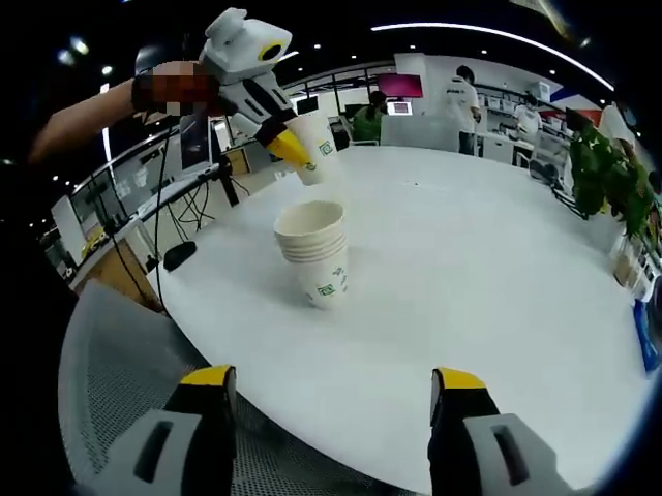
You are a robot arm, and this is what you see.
> Depth estimate for the single cup located at (312,146), please. No need to be exact. Tell me briefly.
Estimated at 21 cm.
> how far away is the spot at pixel (234,137) from the camera in this shot
No need to be exact. Tell me briefly.
Depth: 416 cm.
> in the picture how much farther away the spot at pixel (375,163) is than the spot at pixel (457,207)
No need to be exact. Tell me briefly.
I'd say 34 cm.
> Camera-to-spot at pixel (269,229) range? No need to be exact. Tell me briefly.
Estimated at 47 cm.
> quick q: the spot at pixel (332,277) under 38 cm from the cam?
yep
> Please determine how far apart the spot at pixel (269,229) and the single cup located at (312,146) are. No need to be exact. Tell me briefly.
Roughly 28 cm.
> Would you say the spot at pixel (189,345) or the spot at pixel (499,135) is farther from the camera? Tell me briefly.
My answer is the spot at pixel (499,135).
